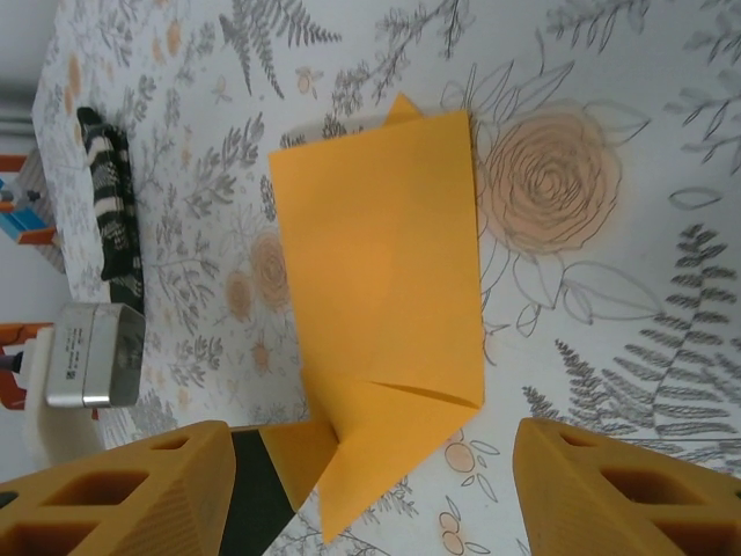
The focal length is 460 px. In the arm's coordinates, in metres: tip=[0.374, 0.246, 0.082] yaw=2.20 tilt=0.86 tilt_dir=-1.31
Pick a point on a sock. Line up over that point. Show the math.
Sock: pixel (110, 197)
Going straight down, the gripper lands at: (535, 362)
Gap right in the picture ≈ -0.352 m
Gap up in the picture ≈ 0.048 m
Picture right, in the arm's axes = (cos(yaw), sin(yaw)) = (cos(2.20), sin(2.20)) = (-0.589, 0.808)
Picture up, in the arm's axes = (-sin(yaw), cos(yaw)) = (-0.808, -0.589)
Move = gap right * picture right + gap up * picture up = -0.352 * (-0.589, 0.808) + 0.048 * (-0.808, -0.589) = (0.169, -0.313) m
New position = tip + move = (0.374, 0.246) + (0.169, -0.313) = (0.543, -0.067) m
Distance to move = sqrt(0.169^2 + (-0.313)^2) = 0.356 m
Lined up before moving (within 0.02 m)? 0.356 >= 0.02, so no
